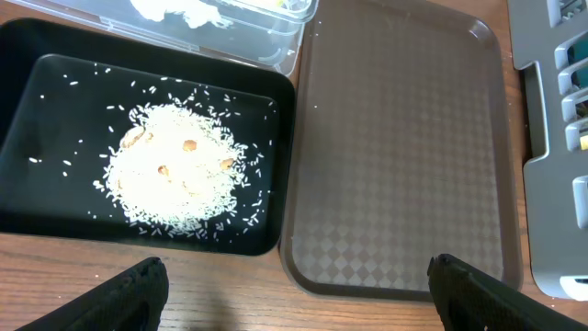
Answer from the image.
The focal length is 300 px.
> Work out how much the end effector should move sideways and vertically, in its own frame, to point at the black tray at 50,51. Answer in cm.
Left 24.6 centimetres and up 4.5 centimetres.
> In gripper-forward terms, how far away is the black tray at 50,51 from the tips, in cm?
Roughly 24.4 centimetres.
